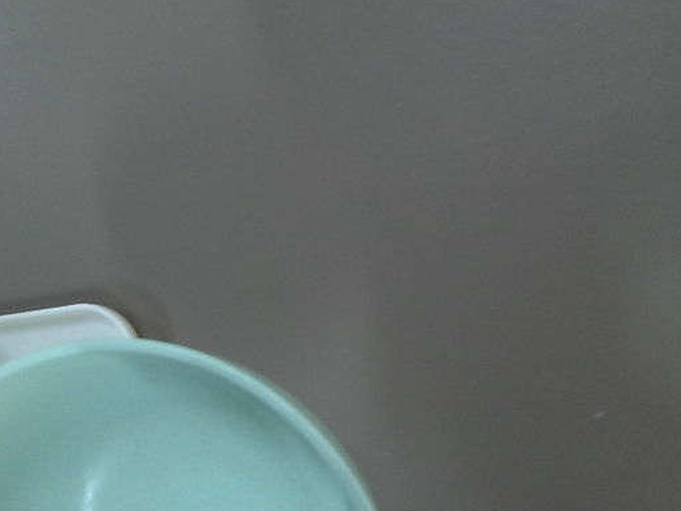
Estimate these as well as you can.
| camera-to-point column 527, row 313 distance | 11.3 inches |
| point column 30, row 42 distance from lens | 14.5 inches |
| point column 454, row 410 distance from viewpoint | 11.8 inches |
